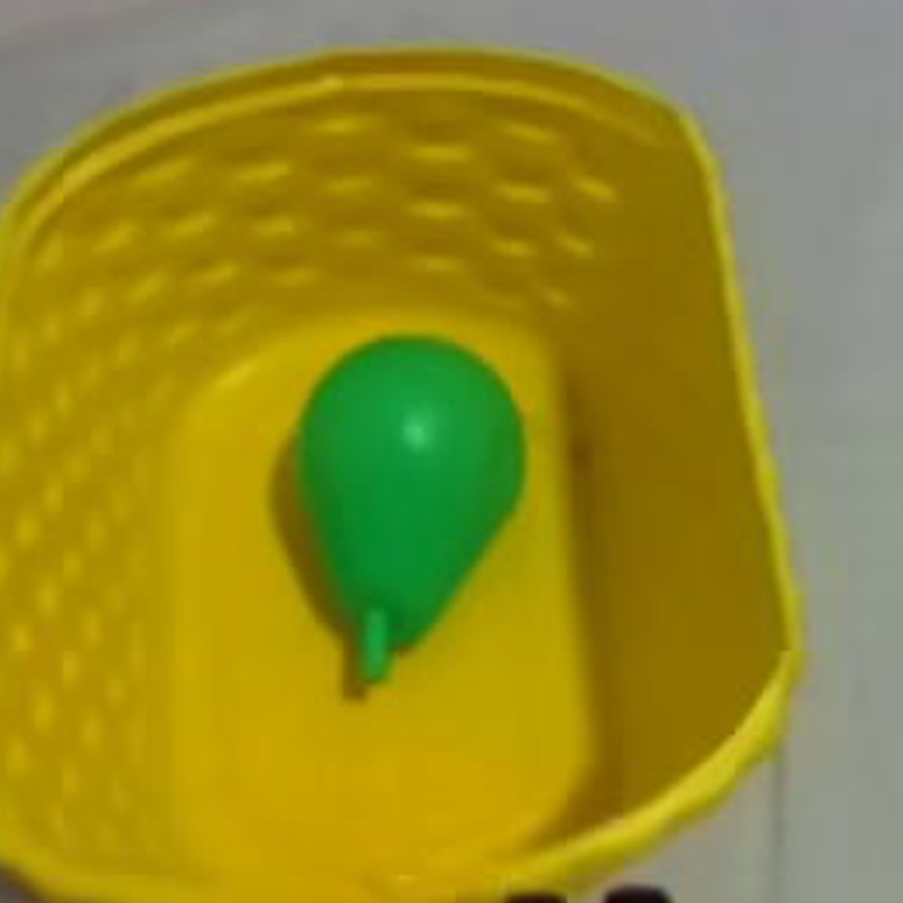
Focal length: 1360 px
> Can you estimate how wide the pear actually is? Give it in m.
It's about 0.060 metres across.
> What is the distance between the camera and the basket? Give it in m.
About 0.348 metres.
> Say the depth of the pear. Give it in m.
Maybe 0.356 metres.
